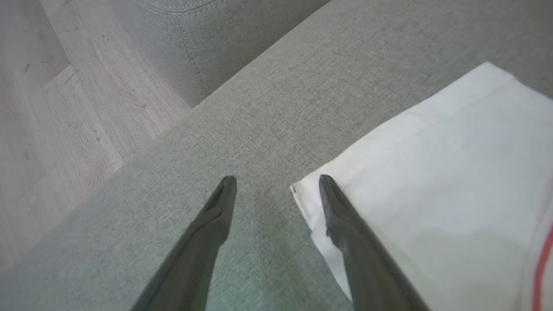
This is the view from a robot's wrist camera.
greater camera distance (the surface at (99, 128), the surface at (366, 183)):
The surface at (99, 128)
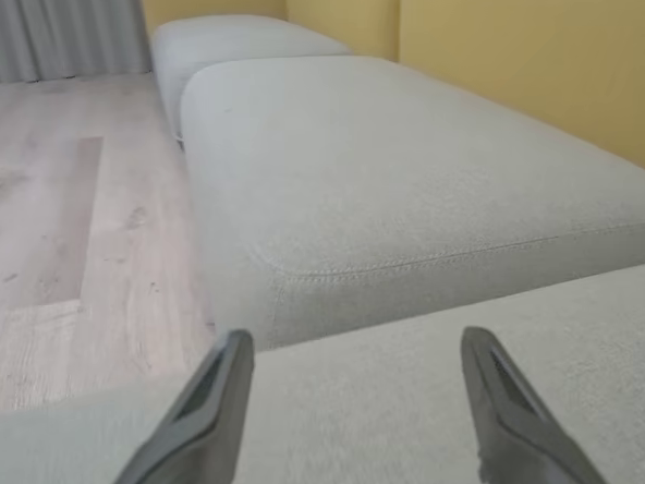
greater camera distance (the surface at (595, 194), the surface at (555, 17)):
The surface at (555, 17)
